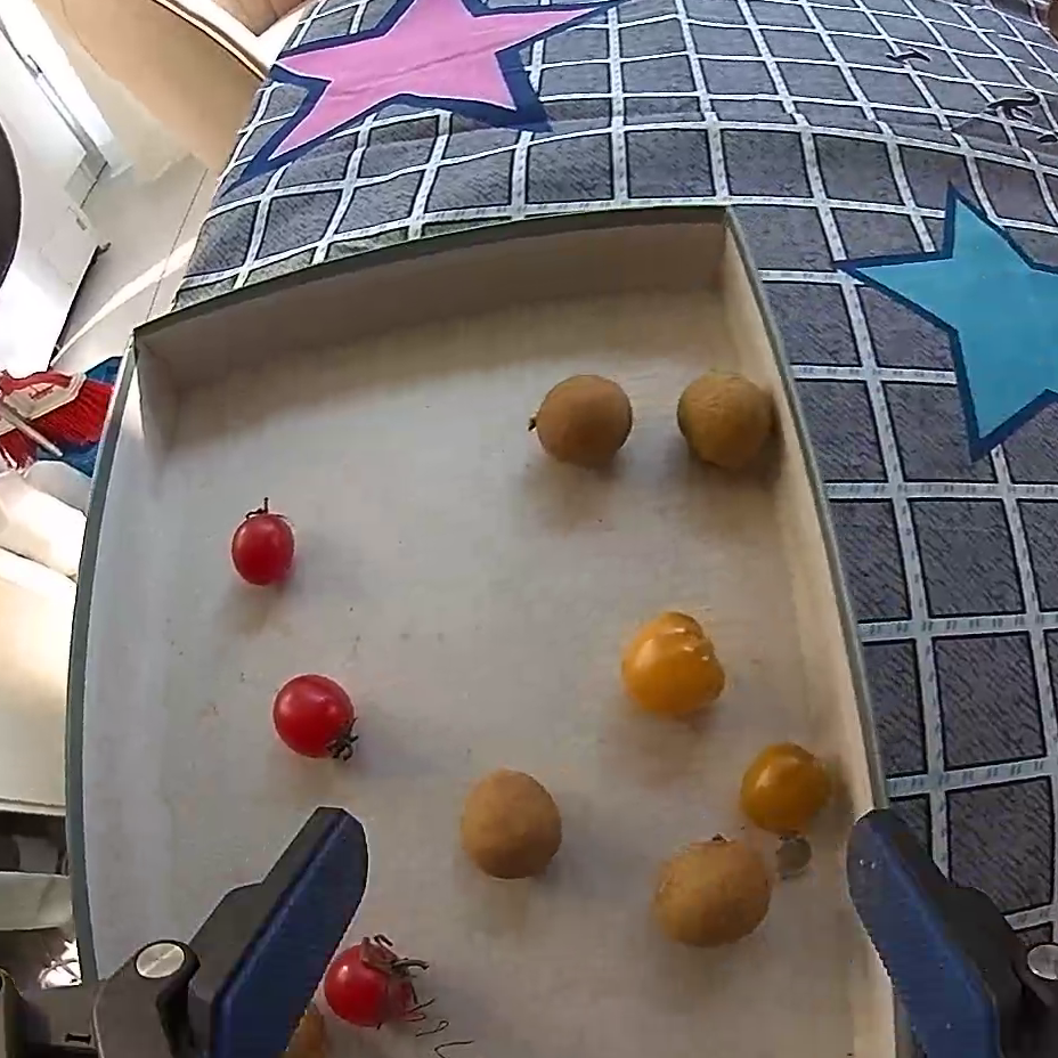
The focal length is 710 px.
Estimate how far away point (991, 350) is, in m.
0.21
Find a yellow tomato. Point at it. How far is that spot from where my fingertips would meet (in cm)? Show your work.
Where the fingertips would meet: at (603, 809), depth ~ 13.1 cm
Yellow tomato: at (784, 786), depth ~ 16.1 cm
Forward = object depth - fingertip depth = 16.1 - 13.1 = 3.0 cm
Right of the fingertips ~ 4.3 cm
Down from the fingertips ~ 0.3 cm
Distance = sqrt(forward**2 + right**2 + down**2) = sqrt(3.0**2 + 4.3**2 + 0.3**2) = 5.3 cm
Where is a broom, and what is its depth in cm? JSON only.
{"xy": [50, 411], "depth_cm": 70.8}
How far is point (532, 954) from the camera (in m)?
0.17
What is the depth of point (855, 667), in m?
0.15
